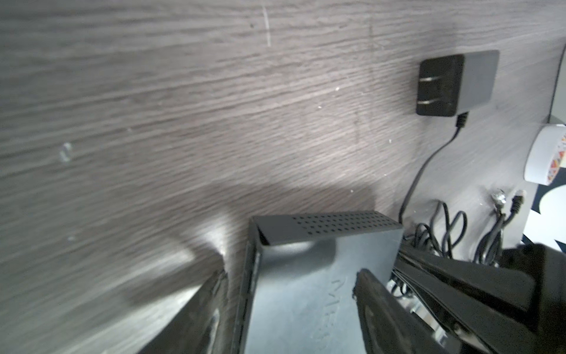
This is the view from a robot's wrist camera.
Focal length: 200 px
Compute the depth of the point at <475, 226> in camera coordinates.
About 27.7 cm.
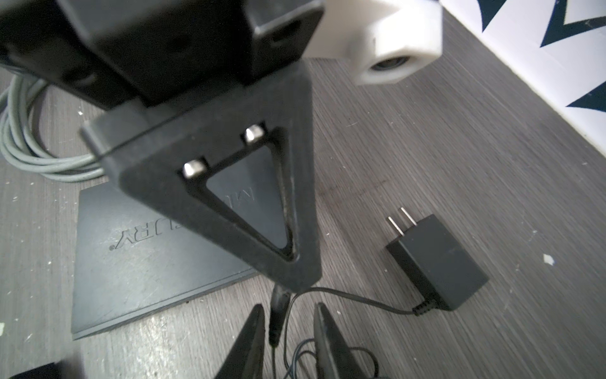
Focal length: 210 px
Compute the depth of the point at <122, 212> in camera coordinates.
About 16.5 cm.
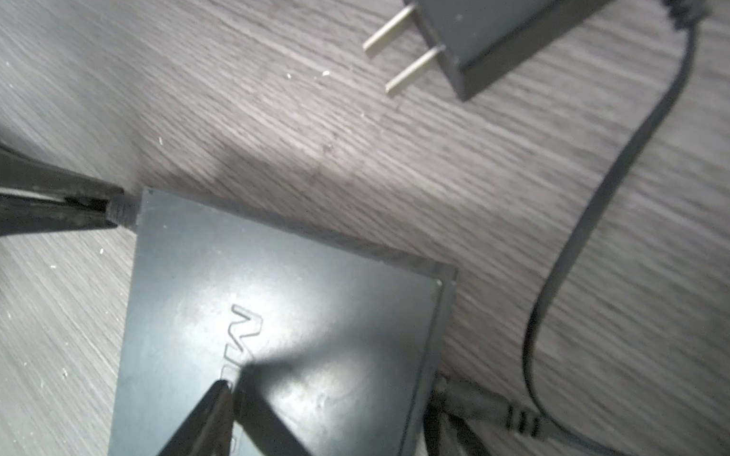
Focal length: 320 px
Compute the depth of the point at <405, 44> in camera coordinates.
About 9.9 cm.
